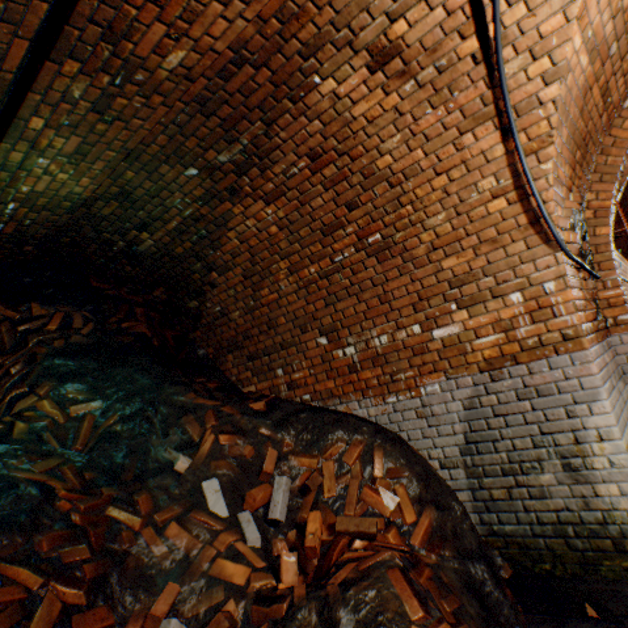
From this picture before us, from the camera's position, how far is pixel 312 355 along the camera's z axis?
4.70 meters

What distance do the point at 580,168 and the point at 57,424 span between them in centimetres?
511

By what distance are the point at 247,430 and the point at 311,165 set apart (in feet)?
7.94

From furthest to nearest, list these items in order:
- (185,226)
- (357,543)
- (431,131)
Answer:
(185,226)
(357,543)
(431,131)

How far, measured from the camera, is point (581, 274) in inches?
137

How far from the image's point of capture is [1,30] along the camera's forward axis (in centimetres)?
238

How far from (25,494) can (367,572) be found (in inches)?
85.8

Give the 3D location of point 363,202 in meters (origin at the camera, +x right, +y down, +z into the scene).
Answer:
(0.46, -1.01, 3.69)

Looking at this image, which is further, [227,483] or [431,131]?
[227,483]

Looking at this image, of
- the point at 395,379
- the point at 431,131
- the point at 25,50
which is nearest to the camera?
the point at 25,50

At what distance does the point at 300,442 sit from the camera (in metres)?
3.92

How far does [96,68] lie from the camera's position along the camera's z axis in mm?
2662

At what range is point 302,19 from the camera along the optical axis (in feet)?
8.62

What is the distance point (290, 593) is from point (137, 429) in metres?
1.93

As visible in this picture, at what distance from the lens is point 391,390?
4.08m

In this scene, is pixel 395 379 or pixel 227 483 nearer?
pixel 227 483

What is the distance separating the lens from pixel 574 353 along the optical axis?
3.02m

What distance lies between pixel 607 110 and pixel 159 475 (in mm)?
4992

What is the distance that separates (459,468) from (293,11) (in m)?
3.73

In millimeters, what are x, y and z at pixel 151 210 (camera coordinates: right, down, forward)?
(-1688, -1099, 4454)

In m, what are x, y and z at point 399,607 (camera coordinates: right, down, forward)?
(0.50, 1.66, 2.48)

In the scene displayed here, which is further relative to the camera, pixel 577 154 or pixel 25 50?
pixel 577 154

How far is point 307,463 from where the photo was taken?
382 cm
